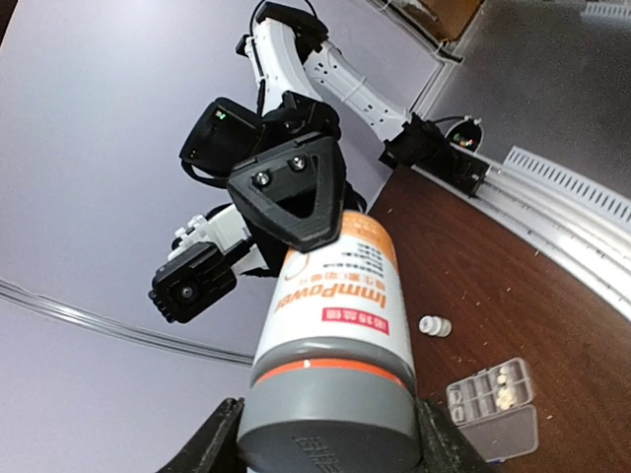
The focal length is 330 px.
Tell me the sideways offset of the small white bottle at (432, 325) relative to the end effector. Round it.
I'd say 16 cm right.
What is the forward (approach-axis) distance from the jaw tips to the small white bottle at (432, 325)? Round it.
Roughly 32 cm.
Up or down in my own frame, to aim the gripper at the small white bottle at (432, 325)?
It's down.
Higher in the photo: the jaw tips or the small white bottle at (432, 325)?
The small white bottle at (432, 325) is higher in the photo.
